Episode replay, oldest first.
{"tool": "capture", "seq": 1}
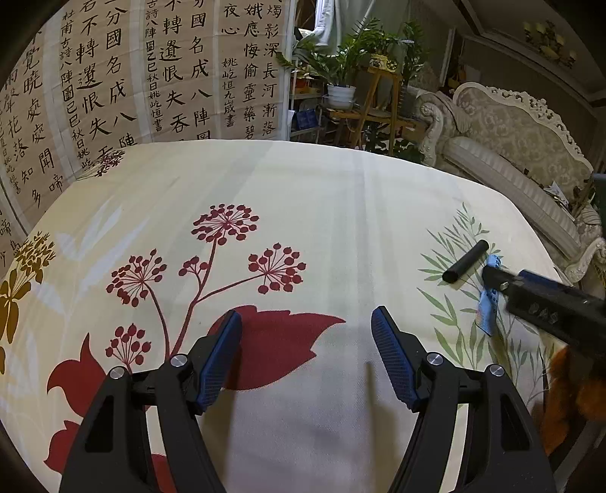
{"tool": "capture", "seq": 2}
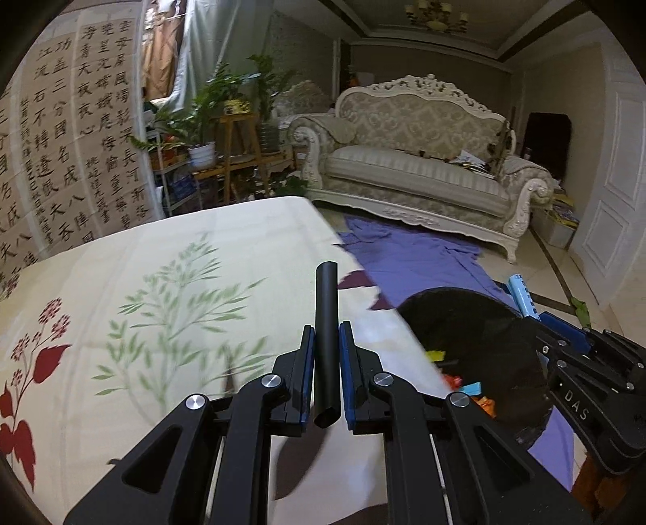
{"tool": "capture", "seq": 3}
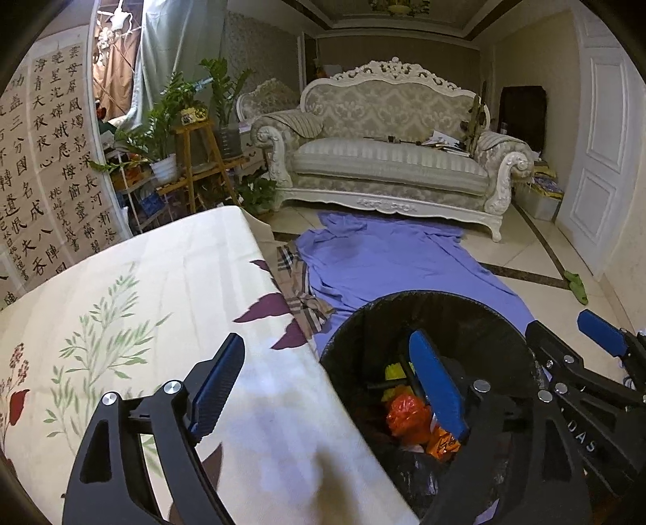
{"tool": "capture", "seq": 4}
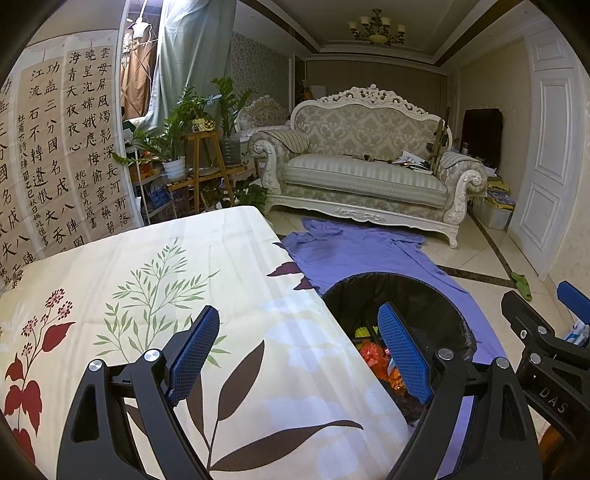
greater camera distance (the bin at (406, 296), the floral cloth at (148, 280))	The bin.
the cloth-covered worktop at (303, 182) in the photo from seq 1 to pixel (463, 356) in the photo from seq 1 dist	22.0 cm.
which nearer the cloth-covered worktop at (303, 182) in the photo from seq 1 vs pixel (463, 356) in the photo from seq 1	Pixel (463, 356) in the photo from seq 1.
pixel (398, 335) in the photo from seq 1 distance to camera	9.1 cm.
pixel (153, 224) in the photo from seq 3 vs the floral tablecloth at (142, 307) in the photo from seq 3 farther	Pixel (153, 224) in the photo from seq 3.
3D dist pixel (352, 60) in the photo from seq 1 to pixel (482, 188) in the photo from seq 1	105.9 cm.
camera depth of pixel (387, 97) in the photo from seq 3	160.6 cm.
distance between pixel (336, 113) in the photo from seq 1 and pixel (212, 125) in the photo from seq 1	62.6 cm.
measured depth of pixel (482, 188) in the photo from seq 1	30.8 cm.
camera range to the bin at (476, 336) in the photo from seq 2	36.0 cm.
